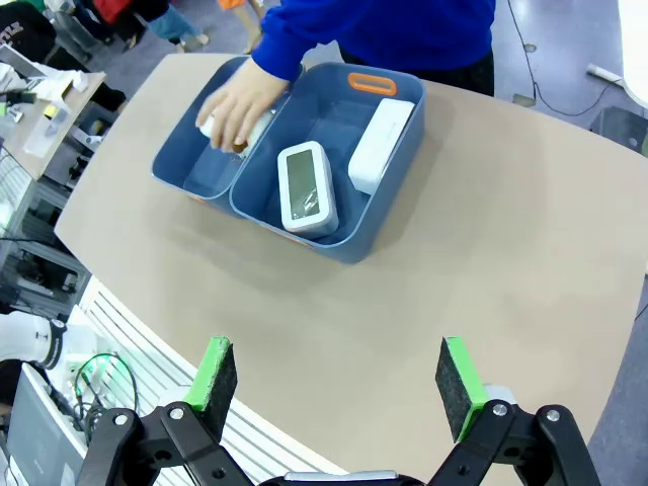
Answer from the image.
[request] How far is the basket @ (349, 241) from the point at (145, 385)?
[reply] 61.6 cm
[request] Is distance camera to the point at (53, 71) smaller than 260 cm? Return a boolean.
[reply] True
[request] Depth estimate for the basket @ (349, 241), please.
[reply] 41.9 cm
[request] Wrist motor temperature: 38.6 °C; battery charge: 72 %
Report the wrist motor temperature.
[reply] 38.6 °C
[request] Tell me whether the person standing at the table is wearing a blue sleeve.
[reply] Yes, the person's sleeve is blue.
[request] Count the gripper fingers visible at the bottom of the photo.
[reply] There are two gripper fingers.
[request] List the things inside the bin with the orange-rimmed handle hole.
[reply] It holds a white device with a grey screen and a white box.
[request] please estimate depth for the point at (256, 361)
[reply] 50.3 cm
